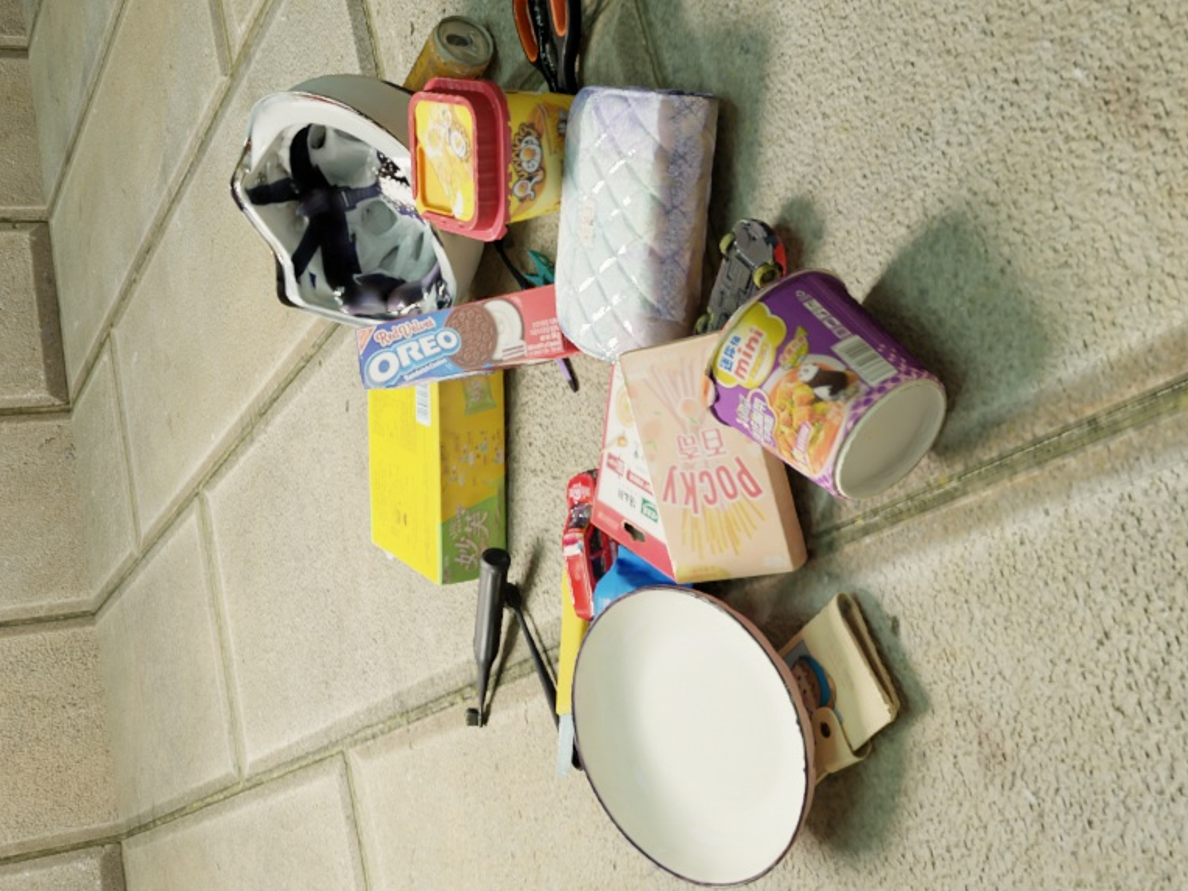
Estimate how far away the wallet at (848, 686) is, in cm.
88.0
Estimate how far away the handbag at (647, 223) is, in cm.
100.2
